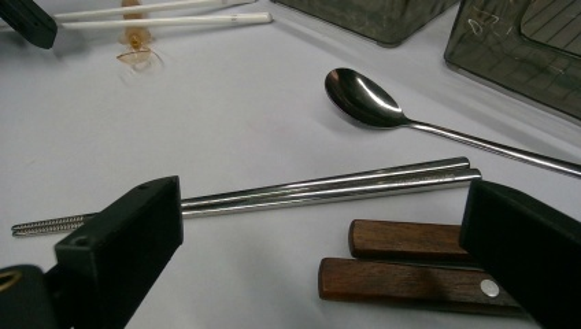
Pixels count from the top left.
From the viewpoint of this photo, the metal spoon at [363, 99] is 17 centimetres away.
From the camera, the spot at [392, 128] is more distant than the spot at [380, 248] by 5 centimetres.
Along the camera's viewing axis, the spot at [362, 163] is 16 centimetres out.
Of the spot at [145, 283] and the spot at [407, 198], the one farther from the camera is the spot at [407, 198].
From the lens, the spot at [93, 114] is about 22 centimetres away.
The depth of the spot at [292, 77] is 21 centimetres.
